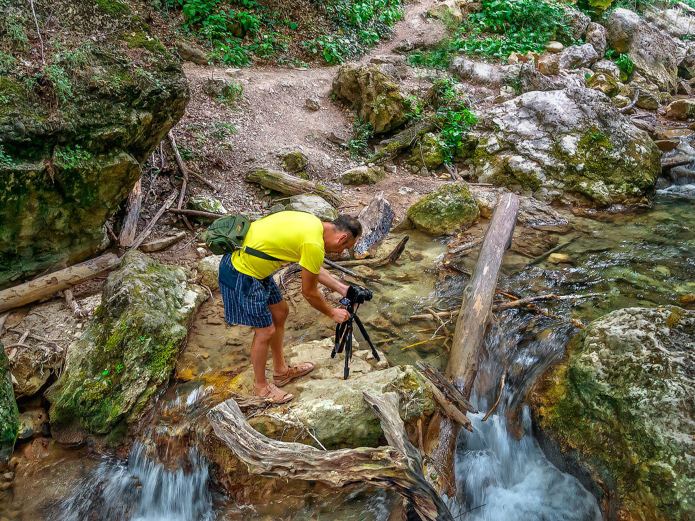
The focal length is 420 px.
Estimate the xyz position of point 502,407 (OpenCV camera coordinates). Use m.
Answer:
(1.45, 1.38, 3.99)

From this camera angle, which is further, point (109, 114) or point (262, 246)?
point (109, 114)

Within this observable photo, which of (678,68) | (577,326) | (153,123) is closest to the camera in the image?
(577,326)

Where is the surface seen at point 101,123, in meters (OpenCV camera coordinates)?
(-2.90, -1.61, 4.79)

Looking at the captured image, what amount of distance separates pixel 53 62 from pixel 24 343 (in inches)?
122

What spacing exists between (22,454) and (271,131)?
23.2 ft

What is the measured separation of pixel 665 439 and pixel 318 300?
2.56m

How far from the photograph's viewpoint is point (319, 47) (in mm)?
11812

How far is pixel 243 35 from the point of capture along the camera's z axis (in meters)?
11.0

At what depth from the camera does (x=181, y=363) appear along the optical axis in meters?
4.26

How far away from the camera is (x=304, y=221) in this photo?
10.0 feet

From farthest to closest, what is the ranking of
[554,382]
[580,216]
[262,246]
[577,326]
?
[580,216] → [577,326] → [554,382] → [262,246]

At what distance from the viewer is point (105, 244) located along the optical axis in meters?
5.57

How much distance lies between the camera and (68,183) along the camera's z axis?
473cm

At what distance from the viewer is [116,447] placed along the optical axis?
3.67 m

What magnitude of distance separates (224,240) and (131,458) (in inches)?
87.9

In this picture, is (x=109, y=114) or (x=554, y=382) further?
(x=109, y=114)

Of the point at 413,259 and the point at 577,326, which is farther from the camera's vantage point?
the point at 413,259

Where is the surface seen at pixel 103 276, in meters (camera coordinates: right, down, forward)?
(-3.16, 0.20, 5.28)

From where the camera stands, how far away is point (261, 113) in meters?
9.20

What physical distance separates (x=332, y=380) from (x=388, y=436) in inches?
35.2

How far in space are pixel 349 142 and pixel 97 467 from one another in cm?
778

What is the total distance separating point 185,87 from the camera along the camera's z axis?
5.41m
